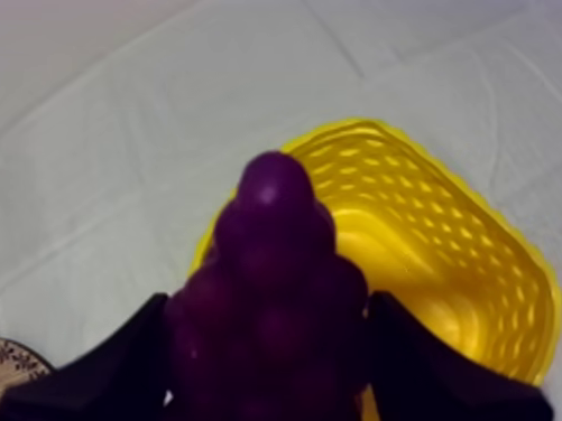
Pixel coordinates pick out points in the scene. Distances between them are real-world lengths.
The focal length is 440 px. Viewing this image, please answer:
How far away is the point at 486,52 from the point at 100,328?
1.568 feet

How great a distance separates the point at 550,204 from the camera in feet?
1.12

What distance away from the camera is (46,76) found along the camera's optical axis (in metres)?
0.46

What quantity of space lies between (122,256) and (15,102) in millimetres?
264

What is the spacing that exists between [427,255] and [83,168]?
0.35 metres

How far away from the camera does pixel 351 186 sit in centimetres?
34.7

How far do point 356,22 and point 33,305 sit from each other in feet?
1.50

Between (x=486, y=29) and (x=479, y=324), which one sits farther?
(x=486, y=29)

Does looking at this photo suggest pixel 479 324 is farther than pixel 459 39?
No

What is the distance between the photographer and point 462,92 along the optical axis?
392mm

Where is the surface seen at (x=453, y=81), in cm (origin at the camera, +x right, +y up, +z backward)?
(17.2, 13.0, -39.8)

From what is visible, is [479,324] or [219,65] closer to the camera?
[479,324]

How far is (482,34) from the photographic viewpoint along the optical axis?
1.350 feet

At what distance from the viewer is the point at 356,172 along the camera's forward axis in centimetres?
32.9

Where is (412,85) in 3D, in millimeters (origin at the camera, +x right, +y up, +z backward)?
(129, 123, -403)

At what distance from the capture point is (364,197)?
356 millimetres

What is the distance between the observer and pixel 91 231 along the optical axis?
1.339 ft

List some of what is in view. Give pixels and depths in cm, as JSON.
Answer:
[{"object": "basket", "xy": [459, 269], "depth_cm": 32.3}]
